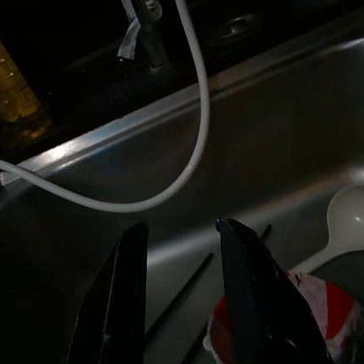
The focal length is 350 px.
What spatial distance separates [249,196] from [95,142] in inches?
8.32

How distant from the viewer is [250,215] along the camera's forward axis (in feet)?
1.560

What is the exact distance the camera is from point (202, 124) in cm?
40.0

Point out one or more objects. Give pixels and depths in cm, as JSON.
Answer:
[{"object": "white ladle", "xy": [363, 219], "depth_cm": 39.3}]

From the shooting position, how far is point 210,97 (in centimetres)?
40.4

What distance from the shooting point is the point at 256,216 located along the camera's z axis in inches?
18.68

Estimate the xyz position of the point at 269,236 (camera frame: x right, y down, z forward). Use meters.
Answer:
(0.112, 0.071, 0.462)

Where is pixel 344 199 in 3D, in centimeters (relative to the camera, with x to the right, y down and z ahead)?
(18.3, 2.0, 40.8)

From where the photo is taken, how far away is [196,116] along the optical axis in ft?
1.354

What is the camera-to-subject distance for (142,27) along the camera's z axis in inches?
14.68

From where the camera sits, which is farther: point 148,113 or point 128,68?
point 128,68

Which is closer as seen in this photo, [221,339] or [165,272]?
[221,339]

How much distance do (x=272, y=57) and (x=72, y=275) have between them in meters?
0.363

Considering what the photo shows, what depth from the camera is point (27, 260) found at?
15.33 inches

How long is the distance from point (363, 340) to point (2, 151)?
0.459m

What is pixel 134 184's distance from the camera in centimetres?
44.1

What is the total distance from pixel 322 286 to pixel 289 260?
3.55 inches

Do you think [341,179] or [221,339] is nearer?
[221,339]
